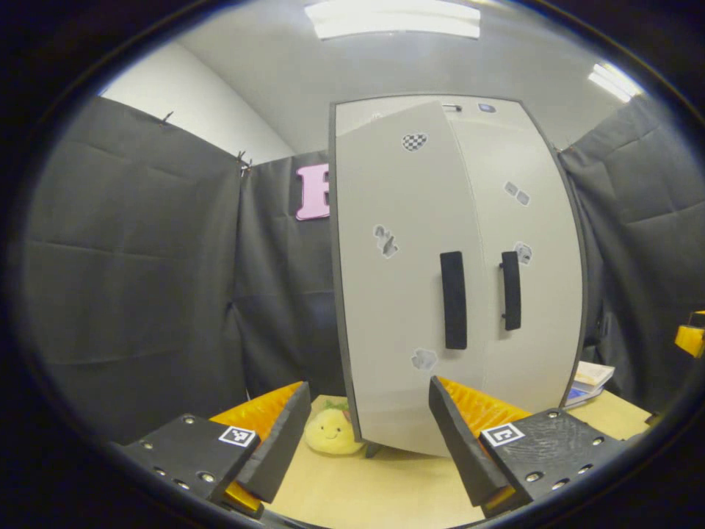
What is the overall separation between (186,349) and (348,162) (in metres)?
0.977

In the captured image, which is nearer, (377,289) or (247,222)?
(377,289)

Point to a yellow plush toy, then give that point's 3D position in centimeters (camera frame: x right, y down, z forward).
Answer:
[330,431], at (-8.4, 60.6, 57.2)

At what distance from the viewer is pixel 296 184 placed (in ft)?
3.868

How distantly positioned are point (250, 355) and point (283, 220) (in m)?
0.799

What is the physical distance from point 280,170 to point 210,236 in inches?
23.08

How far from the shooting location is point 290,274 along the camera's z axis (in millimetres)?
1071

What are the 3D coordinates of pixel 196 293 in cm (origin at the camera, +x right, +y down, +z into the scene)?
(-69.8, 14.0, 87.3)

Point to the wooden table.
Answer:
(371, 492)

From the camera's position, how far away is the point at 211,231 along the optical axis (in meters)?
1.020

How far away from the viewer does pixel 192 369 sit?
72.2 centimetres

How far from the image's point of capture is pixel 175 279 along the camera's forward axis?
785mm

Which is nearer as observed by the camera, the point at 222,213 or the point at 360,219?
the point at 360,219

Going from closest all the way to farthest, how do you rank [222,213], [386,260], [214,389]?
[386,260] → [214,389] → [222,213]

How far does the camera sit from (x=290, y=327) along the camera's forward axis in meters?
1.036

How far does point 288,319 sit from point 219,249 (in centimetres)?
52.8

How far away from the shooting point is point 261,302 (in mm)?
1072

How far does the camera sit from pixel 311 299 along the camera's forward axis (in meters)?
1.032

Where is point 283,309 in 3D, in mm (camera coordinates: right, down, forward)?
(-328, 238, 1051)
